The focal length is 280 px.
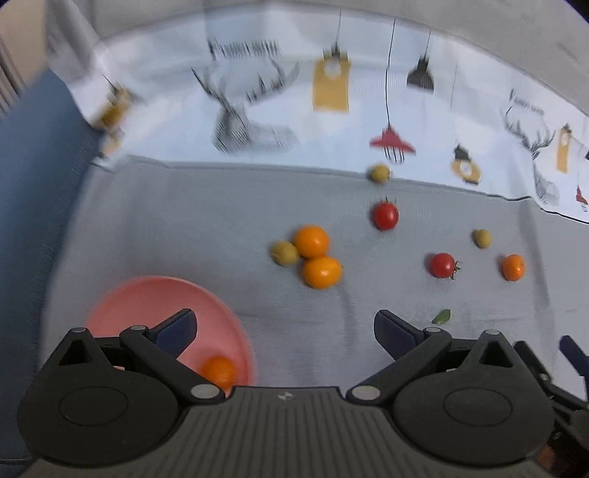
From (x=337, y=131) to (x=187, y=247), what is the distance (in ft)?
0.921

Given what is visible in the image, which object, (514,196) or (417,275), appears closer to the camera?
(417,275)

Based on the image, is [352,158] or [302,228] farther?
[352,158]

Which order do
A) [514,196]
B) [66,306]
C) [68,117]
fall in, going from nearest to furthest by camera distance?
[66,306] < [68,117] < [514,196]

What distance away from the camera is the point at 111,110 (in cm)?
35.3

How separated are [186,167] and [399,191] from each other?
12.01 inches

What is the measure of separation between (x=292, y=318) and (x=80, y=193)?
37.0 centimetres

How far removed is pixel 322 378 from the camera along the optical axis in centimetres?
25.8

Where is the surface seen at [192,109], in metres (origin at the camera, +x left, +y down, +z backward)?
(0.161, -0.230, -0.400)

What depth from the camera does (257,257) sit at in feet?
1.038

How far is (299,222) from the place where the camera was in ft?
1.101

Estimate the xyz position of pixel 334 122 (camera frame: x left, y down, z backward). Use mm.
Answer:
(-74, -197, -401)

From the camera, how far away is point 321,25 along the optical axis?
31.9 cm

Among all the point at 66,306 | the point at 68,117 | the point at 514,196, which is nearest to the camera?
the point at 66,306

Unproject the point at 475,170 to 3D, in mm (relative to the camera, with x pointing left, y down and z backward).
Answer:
(-326, -131, -381)

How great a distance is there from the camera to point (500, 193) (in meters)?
0.366

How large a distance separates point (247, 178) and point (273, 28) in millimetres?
248

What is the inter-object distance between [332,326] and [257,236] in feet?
0.447

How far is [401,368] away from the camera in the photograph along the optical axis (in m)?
0.069

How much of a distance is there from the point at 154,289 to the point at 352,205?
0.263 meters

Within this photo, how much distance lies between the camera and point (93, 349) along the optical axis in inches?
2.69

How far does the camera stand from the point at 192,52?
0.353 metres

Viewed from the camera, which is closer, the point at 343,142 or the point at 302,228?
the point at 302,228
